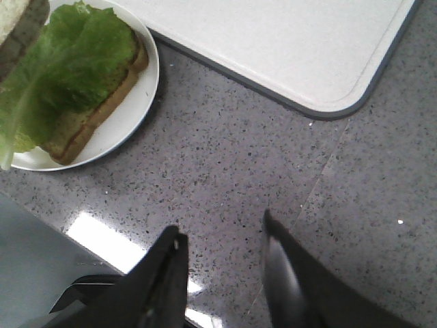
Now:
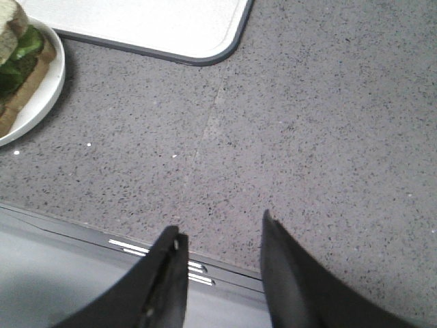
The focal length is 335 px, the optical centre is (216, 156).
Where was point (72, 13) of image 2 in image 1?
[174, 12]
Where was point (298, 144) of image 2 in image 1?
[418, 260]
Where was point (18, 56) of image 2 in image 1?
[109, 70]
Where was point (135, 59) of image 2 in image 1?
[236, 90]
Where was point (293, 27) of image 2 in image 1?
out of view
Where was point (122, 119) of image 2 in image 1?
[208, 166]
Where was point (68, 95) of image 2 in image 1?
[153, 119]
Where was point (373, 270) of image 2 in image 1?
out of view
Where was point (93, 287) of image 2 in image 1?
hidden
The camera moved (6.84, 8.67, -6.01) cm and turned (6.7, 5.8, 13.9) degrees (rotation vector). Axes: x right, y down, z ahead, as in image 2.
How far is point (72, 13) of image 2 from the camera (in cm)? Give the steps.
Same point in image 1: (174, 12)
Lens distortion: small
Without the rotation = (174, 12) rotated by (-6.7, -5.8, -13.9) degrees = (113, 71)
Disparity in y = 71 − 13 = 58 px
Pixels from centre = 71 − 156 = -85 px
Depth = (focal length × move down − pixels from centre × move ahead) ÷ disparity = (335 × 8.67 − (-85) × (-6.01)) ÷ 58 = (2904.45 − 510.85) ÷ 58 = 2393.6 ÷ 58 = 41.3 cm
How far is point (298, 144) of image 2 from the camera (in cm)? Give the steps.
Same point in image 1: (418, 260)
Lens distortion: small
Without the rotation = (418, 260) rotated by (-6.7, -5.8, -13.9) degrees = (403, 250)
Disparity in y = 250 − 144 = 106 px
Pixels from centre = 250 − 156 = 94 px
Depth = (focal length × move down − pixels from centre × move ahead) ÷ disparity = (335 × 8.67 − 94 × (-6.01)) ÷ 106 = (2904.45 − (-564.94)) ÷ 106 = 3469.39 ÷ 106 = 32.7 cm
